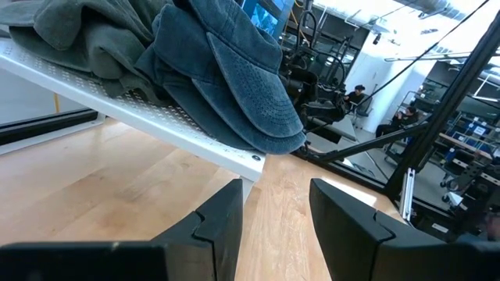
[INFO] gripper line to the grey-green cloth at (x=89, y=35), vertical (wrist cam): up by 0.07m
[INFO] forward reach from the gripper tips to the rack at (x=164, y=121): 0.14m
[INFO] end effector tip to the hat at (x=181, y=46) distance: 0.18m
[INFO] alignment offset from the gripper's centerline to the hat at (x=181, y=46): left by 0.08m, then up by 0.06m
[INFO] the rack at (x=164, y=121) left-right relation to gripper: left
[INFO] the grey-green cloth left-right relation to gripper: left
